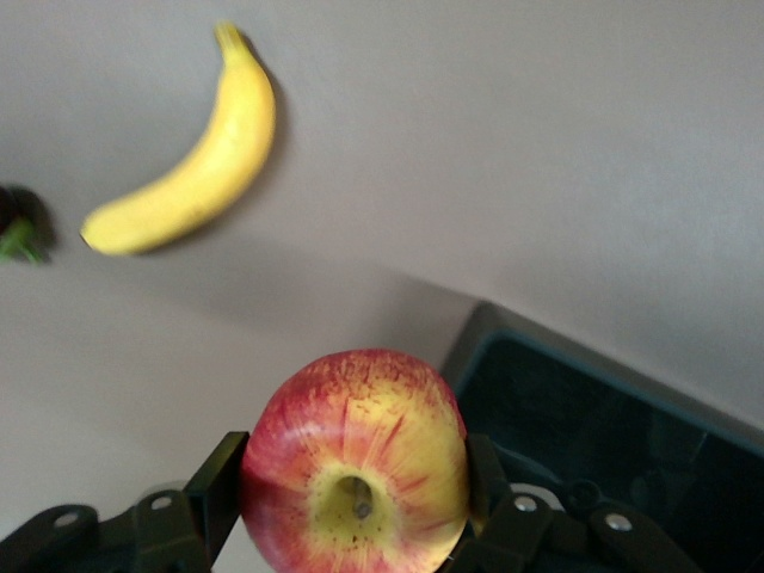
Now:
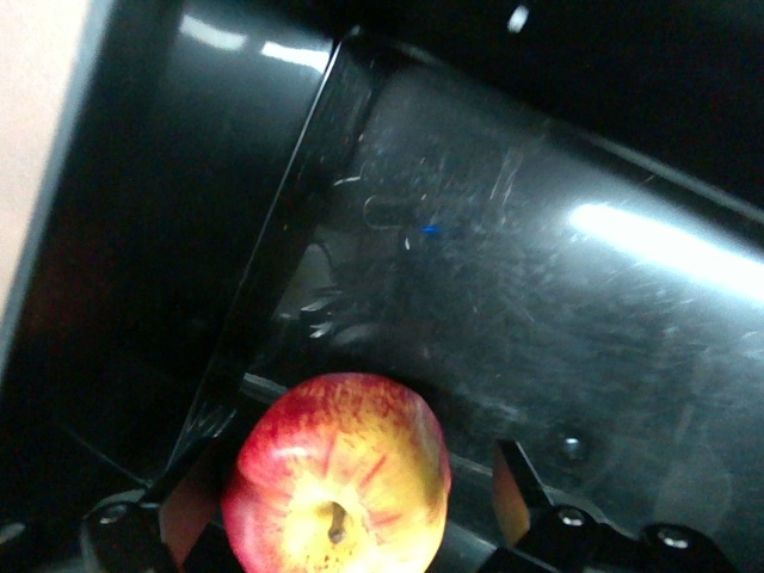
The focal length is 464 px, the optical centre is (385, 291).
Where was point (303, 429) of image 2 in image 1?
moved
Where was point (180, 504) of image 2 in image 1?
on the gripper
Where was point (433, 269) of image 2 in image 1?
[518, 413]
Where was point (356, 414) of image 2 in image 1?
moved
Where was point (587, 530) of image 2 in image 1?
on the gripper
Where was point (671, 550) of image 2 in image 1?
on the gripper
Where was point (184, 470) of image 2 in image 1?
on the gripper
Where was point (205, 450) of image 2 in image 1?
on the gripper
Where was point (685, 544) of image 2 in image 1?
on the gripper
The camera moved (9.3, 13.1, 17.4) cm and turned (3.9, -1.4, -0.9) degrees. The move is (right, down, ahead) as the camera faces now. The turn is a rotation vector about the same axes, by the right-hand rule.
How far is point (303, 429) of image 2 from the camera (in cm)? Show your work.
In image 1: it moved, so can't triangulate
Depth ~ 13.5 cm
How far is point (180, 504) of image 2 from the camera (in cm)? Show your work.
In image 1: it moves with the camera, so can't triangulate
Depth ~ 12.2 cm
